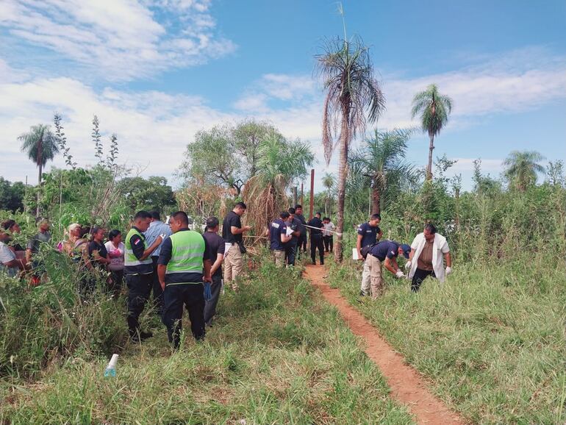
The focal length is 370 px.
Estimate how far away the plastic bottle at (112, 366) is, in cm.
341.2
